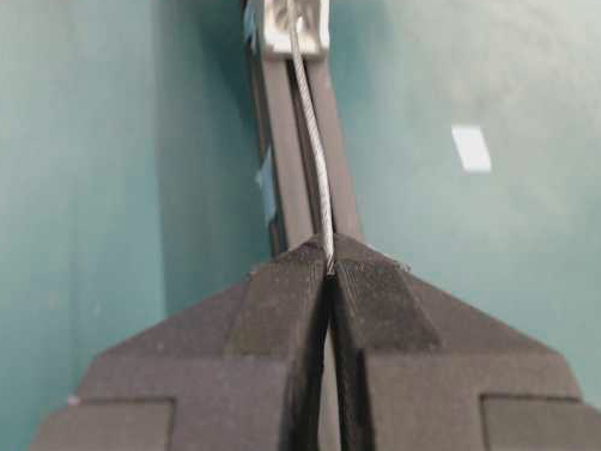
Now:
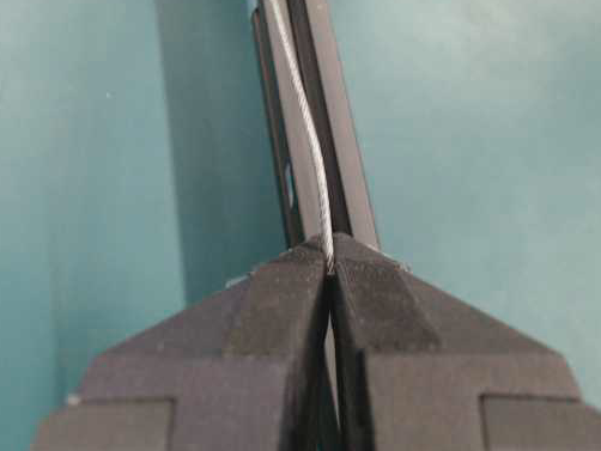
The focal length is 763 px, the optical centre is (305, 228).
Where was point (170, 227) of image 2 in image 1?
out of view
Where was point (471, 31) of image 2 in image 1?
[517, 222]
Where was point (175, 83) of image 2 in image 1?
[176, 294]
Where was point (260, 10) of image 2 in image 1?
[279, 222]
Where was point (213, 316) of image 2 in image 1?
on the gripper
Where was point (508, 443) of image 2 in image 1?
on the gripper
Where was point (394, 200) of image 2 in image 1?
hidden
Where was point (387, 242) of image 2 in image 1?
out of view
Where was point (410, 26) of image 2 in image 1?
[448, 217]
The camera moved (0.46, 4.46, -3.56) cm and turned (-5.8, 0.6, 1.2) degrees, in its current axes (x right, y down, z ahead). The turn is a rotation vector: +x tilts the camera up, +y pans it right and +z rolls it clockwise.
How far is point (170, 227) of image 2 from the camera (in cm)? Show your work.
Match in image 1: out of view, so can't triangulate
Estimated depth ≈ 22.3 cm
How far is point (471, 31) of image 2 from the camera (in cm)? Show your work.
Match in image 1: (517, 222)
Lens distortion: small
With the camera's turn undone = (517, 222) rotated by (5.8, -0.6, -1.2) degrees = (509, 140)
Parallax in y = 140 − 31 = 109 px
Pixels from centre = 140 − 228 = -88 px
Depth = (focal length × move down − pixels from centre × move ahead) / parallax = (763 × 4.46 − (-88) × (-3.56)) / 109 = (3402.98 − 313.28) / 109 = 3089.7 / 109 = 28.3 cm
